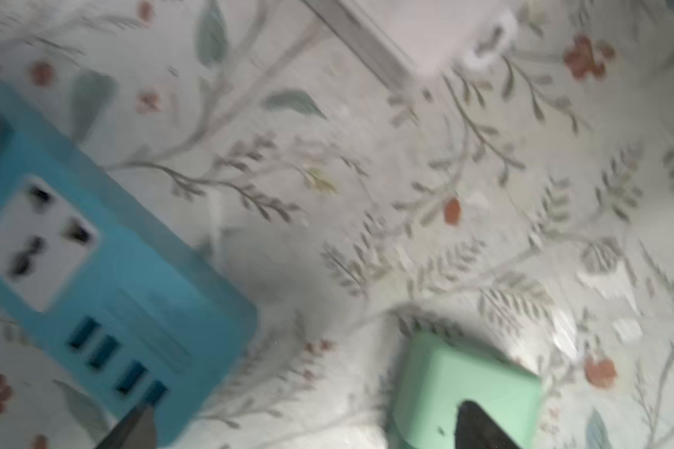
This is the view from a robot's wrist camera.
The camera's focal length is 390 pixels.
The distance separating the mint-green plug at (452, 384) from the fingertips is 6.3 cm.
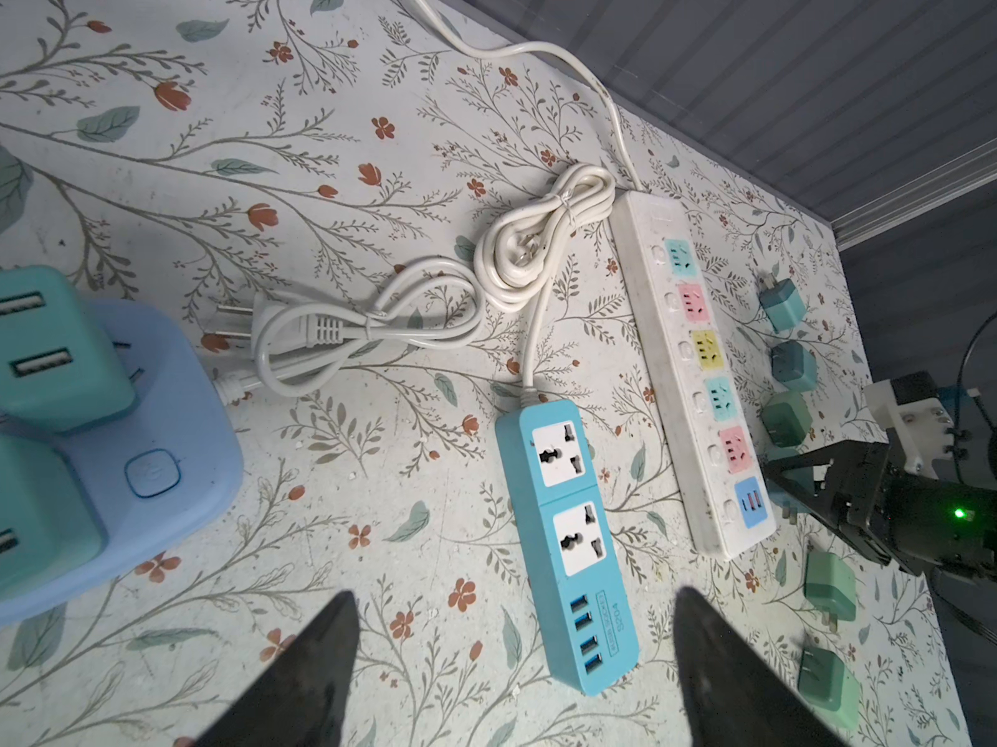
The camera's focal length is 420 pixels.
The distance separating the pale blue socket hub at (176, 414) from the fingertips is 16.5 cm.
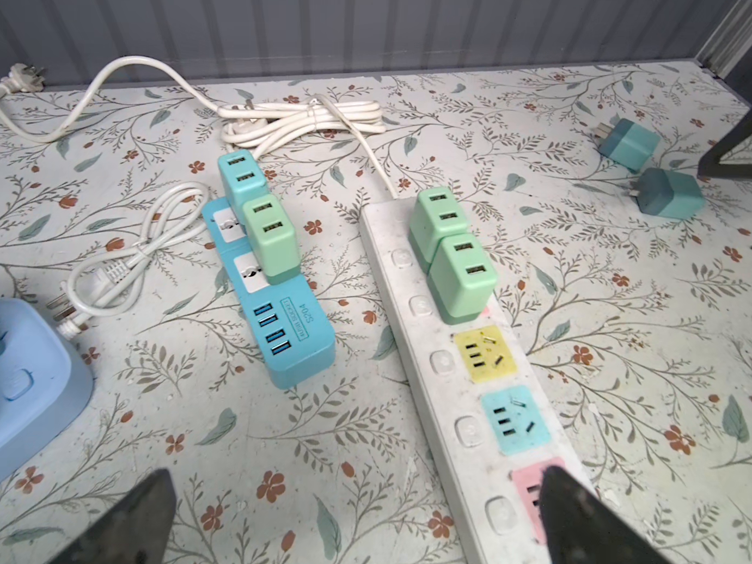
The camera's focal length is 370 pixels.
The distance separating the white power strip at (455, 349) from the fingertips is 17.0 cm.
